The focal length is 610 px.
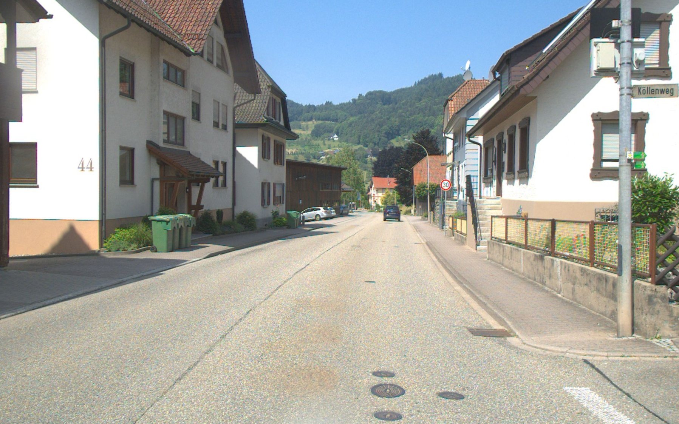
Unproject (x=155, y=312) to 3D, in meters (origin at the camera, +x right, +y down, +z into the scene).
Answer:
(-2.67, 1.39, 8.83)

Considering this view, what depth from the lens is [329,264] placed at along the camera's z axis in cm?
1616

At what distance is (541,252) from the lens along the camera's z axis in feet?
40.0

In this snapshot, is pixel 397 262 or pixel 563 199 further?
pixel 397 262

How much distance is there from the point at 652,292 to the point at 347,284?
625 centimetres

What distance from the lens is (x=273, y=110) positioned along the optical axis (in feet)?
141

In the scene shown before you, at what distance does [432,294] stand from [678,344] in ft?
16.4

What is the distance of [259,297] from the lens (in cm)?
1026

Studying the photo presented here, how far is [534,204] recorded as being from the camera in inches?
657

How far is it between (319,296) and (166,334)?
12.1ft

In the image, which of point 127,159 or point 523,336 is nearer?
point 523,336

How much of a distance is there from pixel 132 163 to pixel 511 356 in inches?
691

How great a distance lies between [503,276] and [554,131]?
5344mm

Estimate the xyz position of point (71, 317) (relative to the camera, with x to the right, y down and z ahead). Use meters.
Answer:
(-3.76, 1.41, 8.59)

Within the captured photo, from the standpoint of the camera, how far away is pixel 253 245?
2456 cm

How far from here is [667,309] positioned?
6979mm

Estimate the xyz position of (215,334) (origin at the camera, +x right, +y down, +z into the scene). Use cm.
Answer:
(-146, 138, 721)

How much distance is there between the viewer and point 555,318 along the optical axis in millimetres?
8333

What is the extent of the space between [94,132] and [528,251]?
13385 millimetres

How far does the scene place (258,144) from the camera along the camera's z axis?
39.1 meters

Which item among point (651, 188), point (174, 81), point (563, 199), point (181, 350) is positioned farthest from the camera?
point (174, 81)

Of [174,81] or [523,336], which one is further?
[174,81]

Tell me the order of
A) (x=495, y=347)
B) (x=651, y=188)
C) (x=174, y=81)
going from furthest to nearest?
1. (x=174, y=81)
2. (x=651, y=188)
3. (x=495, y=347)
